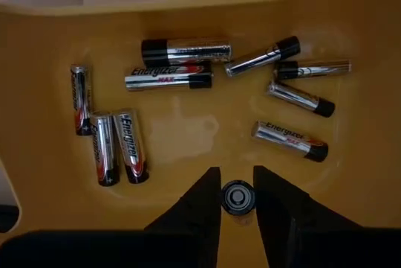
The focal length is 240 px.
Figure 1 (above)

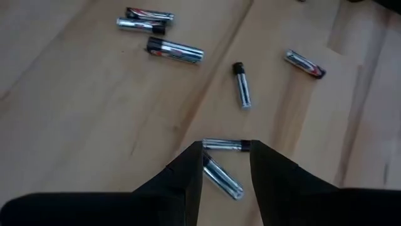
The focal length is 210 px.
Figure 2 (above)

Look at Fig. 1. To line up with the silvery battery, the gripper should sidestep left.
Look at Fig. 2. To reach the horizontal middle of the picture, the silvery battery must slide right.
